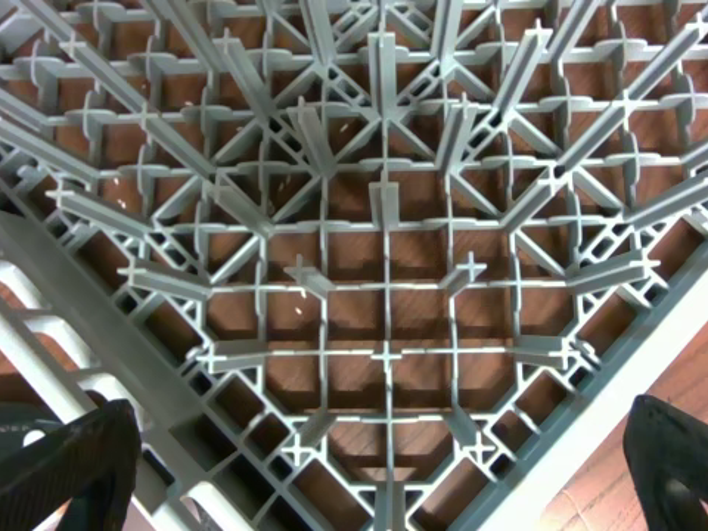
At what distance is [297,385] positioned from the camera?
294 millimetres

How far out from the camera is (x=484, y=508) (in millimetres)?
259

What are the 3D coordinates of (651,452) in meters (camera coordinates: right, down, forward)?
(0.055, 0.034, 0.085)

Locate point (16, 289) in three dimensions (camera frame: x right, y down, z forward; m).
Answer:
(-0.169, 0.012, 0.249)

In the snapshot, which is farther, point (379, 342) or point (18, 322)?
point (379, 342)

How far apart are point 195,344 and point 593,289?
23.5 centimetres

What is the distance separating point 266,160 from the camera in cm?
30.0

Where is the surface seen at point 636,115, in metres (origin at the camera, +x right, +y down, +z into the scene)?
(0.180, -0.095, 0.293)

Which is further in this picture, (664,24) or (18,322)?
(664,24)

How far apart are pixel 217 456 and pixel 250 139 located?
0.618 ft

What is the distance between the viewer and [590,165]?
28.5 cm

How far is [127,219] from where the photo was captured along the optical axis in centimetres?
27.8

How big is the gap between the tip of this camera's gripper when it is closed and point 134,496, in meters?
0.146

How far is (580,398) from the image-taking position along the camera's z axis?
10.29 inches

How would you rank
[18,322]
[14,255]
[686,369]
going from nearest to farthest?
[18,322] < [14,255] < [686,369]

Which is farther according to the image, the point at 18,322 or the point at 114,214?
the point at 114,214

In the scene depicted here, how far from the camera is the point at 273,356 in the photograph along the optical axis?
297 millimetres

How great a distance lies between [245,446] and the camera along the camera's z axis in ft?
0.897

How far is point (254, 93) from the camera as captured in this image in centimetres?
27.8

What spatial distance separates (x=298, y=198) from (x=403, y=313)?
0.095 metres

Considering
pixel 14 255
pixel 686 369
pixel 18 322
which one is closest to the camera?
pixel 18 322

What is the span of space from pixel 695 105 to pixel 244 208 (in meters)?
0.277

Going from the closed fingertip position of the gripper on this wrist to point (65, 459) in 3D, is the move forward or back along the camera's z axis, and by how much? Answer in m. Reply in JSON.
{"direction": "back", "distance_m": 0.021}

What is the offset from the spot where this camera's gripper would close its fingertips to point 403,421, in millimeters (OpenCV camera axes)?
(23, 55, 179)

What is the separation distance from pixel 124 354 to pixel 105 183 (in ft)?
0.400

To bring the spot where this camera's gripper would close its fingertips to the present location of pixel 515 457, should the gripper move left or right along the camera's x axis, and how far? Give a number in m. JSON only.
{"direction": "right", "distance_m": 0.085}

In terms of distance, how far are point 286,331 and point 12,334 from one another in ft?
0.448
